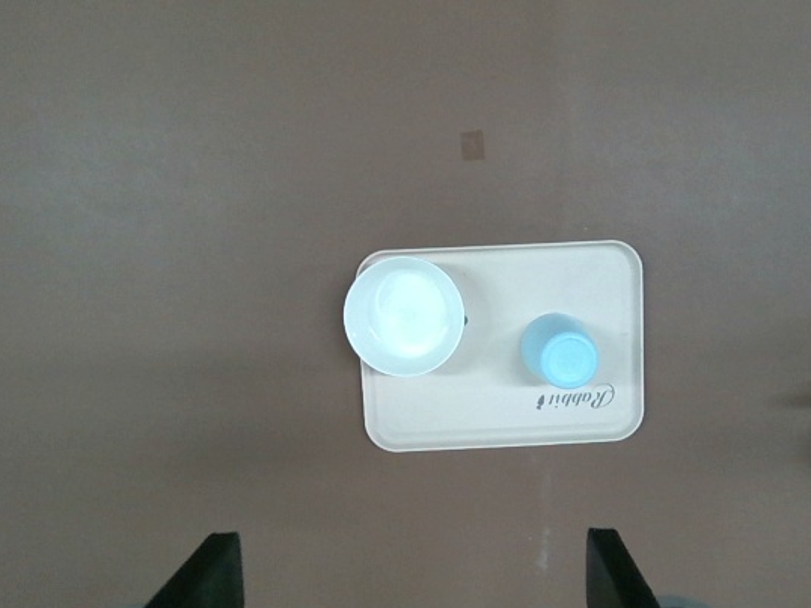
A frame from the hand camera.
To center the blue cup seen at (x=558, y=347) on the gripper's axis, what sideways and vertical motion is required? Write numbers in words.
Eleven centimetres to the right; zero centimetres up
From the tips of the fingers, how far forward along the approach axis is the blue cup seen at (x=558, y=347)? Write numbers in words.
Thirty-nine centimetres
